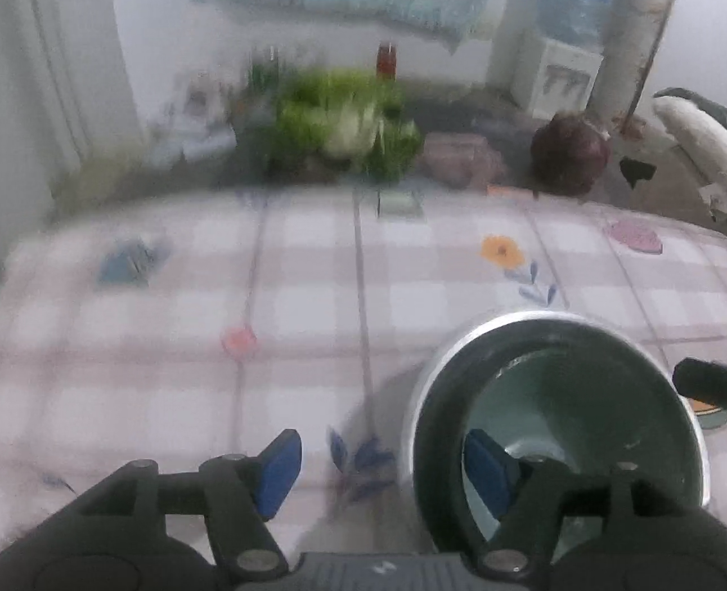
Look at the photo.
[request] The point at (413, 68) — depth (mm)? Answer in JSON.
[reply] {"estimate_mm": 1697}
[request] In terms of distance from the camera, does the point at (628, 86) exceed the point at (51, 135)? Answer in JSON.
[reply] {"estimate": true}
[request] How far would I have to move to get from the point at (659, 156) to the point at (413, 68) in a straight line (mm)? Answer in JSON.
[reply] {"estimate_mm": 1364}
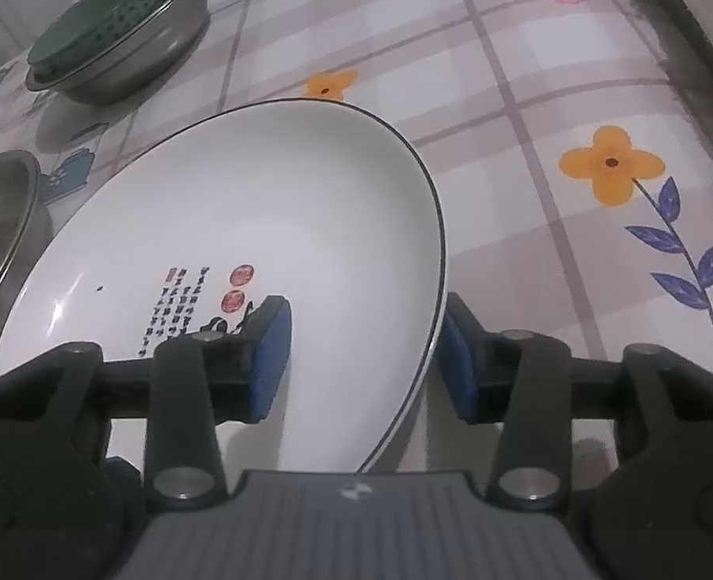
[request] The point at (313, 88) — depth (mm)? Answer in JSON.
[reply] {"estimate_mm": 280}
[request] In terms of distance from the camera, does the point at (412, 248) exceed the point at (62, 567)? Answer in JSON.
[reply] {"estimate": true}
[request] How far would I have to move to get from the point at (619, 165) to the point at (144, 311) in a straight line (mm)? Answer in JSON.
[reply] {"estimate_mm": 175}
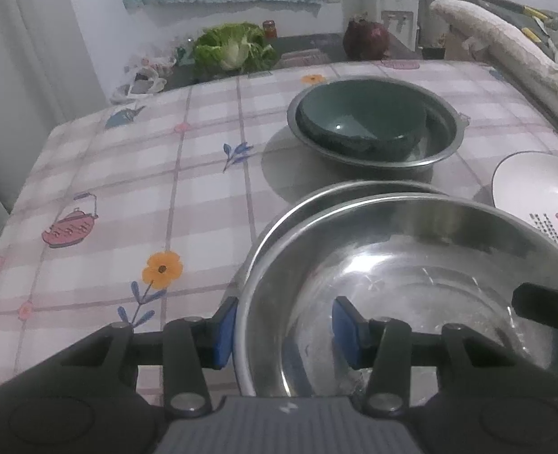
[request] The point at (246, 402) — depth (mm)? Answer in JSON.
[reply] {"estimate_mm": 62}
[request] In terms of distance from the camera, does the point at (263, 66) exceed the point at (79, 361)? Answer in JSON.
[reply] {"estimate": true}
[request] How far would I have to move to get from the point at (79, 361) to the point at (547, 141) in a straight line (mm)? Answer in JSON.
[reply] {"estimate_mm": 497}
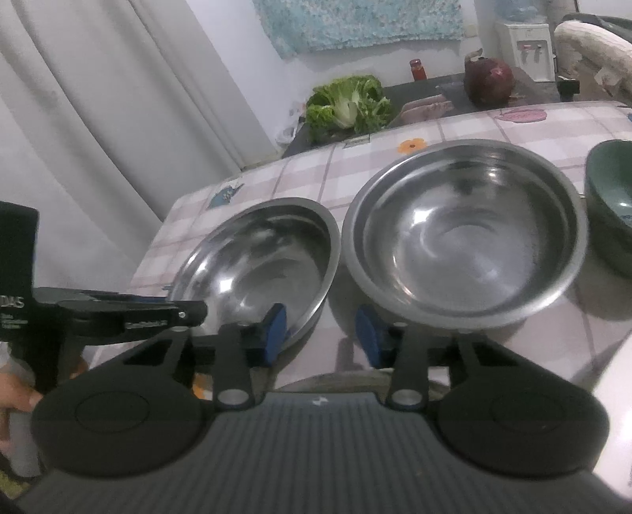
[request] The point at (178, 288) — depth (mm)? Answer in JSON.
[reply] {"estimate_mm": 236}
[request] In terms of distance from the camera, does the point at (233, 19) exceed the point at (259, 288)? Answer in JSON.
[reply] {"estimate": true}
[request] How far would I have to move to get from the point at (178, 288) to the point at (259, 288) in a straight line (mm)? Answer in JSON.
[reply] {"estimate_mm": 76}
